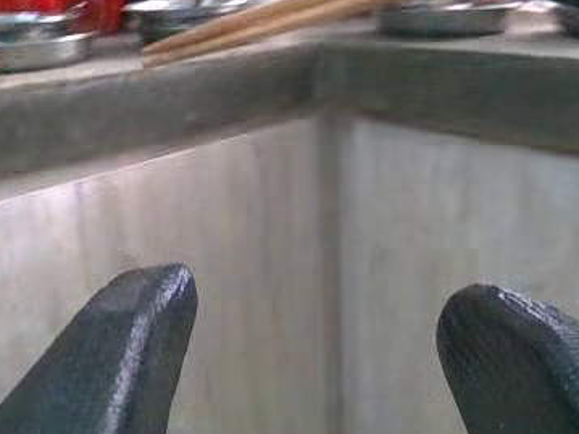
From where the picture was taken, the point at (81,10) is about 90 cm away.
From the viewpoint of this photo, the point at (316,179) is 81 cm away.
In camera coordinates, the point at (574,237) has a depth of 62 cm.
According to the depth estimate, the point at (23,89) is 55 cm from the camera.
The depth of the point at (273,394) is 85 cm.
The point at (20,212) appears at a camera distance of 57 cm.
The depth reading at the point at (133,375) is 7 cm.
